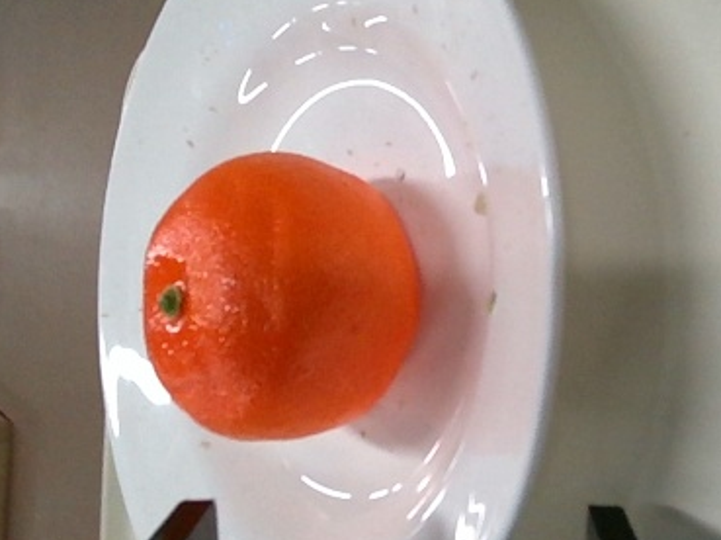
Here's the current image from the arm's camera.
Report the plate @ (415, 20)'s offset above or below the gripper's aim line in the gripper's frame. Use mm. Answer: up by 114
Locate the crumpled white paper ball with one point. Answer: no crumpled white paper ball in this image
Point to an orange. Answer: (278, 298)
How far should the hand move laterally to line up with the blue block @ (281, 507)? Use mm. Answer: not in view
